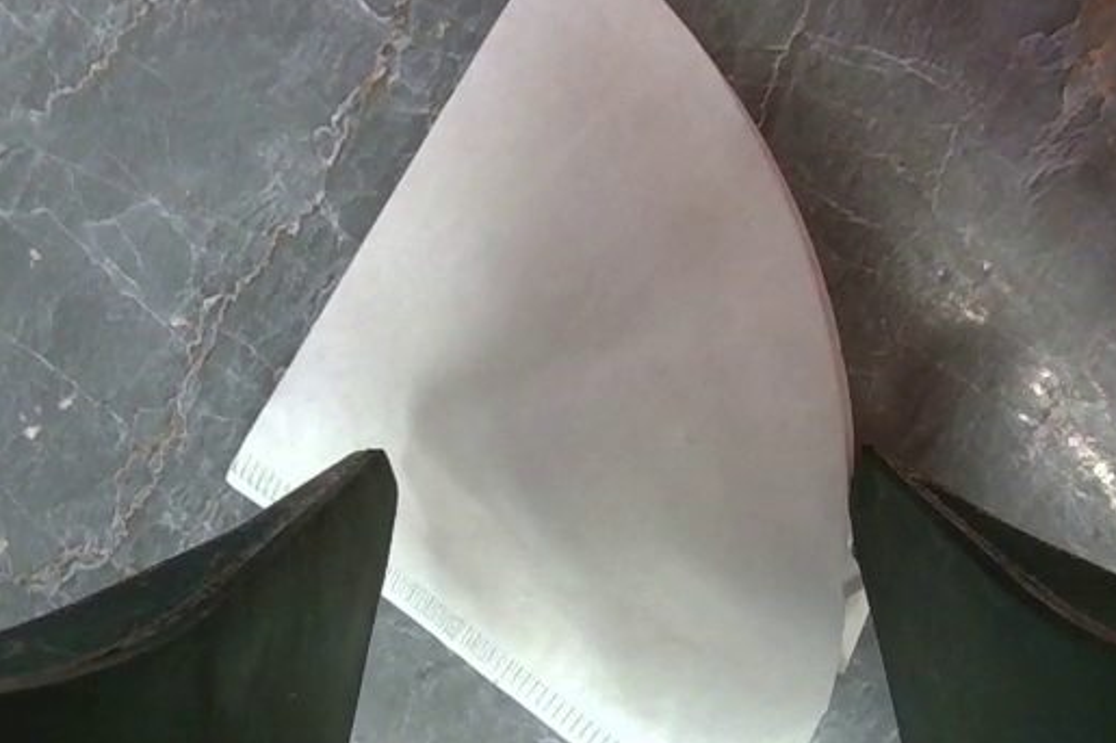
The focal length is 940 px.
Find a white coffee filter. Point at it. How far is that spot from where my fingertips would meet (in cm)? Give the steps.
Where the fingertips would meet: pixel (620, 476), depth ≈ 14.9 cm
White coffee filter: pixel (607, 386), depth ≈ 15.7 cm
Forward = object depth - fingertip depth = 15.7 - 14.9 = 0.8 cm
Right of the fingertips ≈ -0.2 cm
Down from the fingertips ≈ -1.4 cm
Distance = √(forward² + right² + down²) = √(0.8² + (-0.2)² + (-1.4)²) = 1.6 cm
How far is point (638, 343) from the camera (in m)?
0.155
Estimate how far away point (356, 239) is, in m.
0.167
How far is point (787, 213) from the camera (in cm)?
15.0
